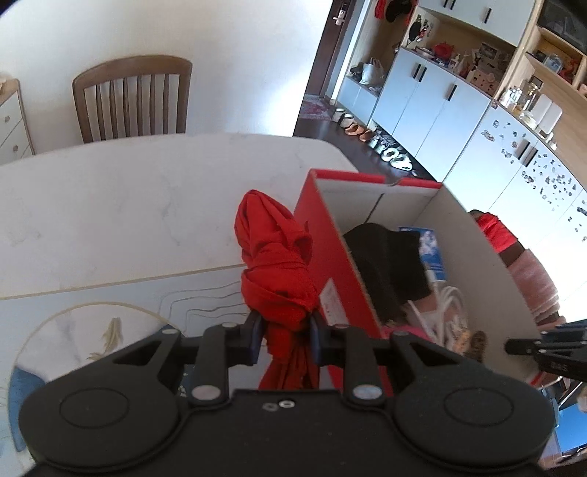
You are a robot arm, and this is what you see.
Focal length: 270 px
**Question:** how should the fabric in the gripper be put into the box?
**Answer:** lower it in gently, clear of the rim

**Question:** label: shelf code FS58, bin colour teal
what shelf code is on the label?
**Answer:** FS58

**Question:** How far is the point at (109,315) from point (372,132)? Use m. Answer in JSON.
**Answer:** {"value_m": 2.564}

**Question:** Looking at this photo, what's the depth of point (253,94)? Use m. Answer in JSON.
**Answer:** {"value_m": 1.050}

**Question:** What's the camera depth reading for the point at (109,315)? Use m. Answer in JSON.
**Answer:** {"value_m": 0.220}

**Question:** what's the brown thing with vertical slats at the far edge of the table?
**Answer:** it's the back of a wooden chair.

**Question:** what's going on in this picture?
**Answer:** a black gripper is holding up a bunched piece of fabric over a pale table, next to an open box of assorted items, with a chair and cabinets in the background.

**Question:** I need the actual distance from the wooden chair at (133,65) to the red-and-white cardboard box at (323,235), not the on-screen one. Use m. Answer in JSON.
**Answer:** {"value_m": 0.954}

